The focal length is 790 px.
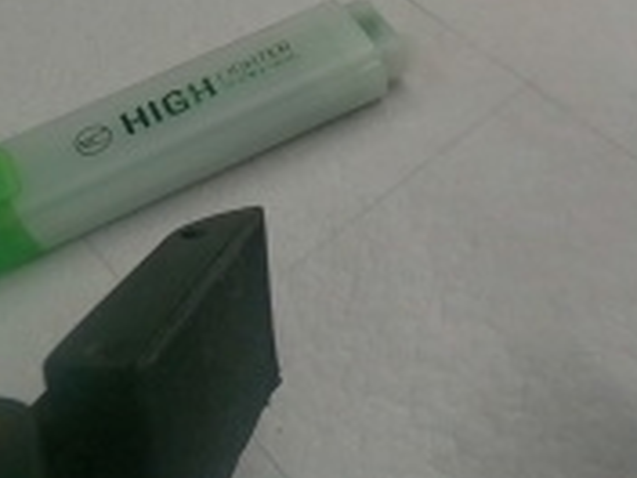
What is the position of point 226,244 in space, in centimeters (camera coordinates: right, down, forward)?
(-1.0, 0.1, 9.1)

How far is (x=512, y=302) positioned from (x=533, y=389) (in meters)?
0.017

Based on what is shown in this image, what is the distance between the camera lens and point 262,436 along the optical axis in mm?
138

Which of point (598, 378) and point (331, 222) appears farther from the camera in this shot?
point (331, 222)

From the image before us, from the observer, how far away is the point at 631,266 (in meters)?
0.143

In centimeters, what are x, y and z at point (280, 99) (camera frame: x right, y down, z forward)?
(-0.7, -2.8, 16.2)

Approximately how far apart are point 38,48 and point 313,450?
0.121 meters

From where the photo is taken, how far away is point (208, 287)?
0.271 ft

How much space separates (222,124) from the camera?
6.31 inches

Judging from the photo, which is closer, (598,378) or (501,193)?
(598,378)

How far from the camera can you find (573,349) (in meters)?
0.136

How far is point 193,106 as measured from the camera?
161mm

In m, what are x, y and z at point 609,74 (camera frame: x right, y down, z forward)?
(0.066, -0.037, 0.169)

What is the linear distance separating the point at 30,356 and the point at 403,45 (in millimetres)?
99

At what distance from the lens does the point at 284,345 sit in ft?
0.479

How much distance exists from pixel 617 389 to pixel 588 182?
0.045m

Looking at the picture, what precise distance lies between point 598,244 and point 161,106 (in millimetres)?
90

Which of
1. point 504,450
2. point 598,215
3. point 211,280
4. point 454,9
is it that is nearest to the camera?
point 211,280

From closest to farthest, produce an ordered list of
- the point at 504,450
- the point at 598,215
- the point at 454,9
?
the point at 504,450
the point at 598,215
the point at 454,9

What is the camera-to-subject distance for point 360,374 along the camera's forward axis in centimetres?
14.1

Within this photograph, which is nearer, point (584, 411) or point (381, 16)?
point (584, 411)

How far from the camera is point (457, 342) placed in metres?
0.140

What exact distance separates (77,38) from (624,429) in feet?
0.501
